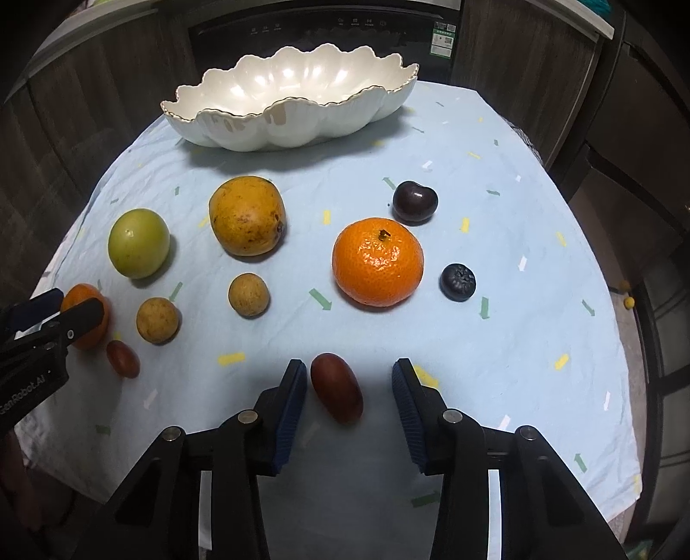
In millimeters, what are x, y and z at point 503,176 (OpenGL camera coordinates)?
(145, 112, -202)

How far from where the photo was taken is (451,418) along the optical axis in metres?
0.075

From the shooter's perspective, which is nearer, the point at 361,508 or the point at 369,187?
the point at 361,508

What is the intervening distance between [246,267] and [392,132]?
7.91 inches

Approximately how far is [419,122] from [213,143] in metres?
0.220

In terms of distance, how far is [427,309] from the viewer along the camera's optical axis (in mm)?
141

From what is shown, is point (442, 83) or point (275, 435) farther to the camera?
point (442, 83)

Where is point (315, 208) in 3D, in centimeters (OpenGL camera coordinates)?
(-2.3, 6.1, -17.9)

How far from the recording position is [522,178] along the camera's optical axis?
0.202 meters

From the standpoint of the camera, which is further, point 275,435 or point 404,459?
point 404,459

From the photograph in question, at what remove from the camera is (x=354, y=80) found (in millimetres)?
273

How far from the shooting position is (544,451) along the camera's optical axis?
0.053m

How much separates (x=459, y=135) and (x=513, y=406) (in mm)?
268

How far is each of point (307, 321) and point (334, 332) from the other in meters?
0.016

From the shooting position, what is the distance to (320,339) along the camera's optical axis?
0.133 m

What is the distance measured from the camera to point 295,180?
0.641 feet

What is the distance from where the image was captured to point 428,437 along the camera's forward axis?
7.0 centimetres
